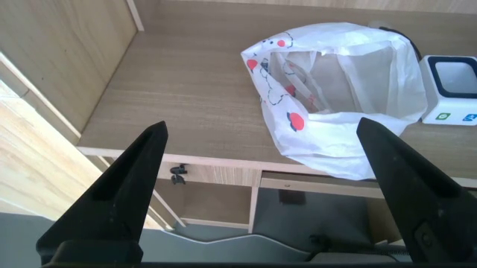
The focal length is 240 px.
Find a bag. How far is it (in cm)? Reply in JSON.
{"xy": [335, 71], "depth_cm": 49.1}
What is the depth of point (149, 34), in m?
0.56
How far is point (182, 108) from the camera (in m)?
0.44
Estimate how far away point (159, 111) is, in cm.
43.9
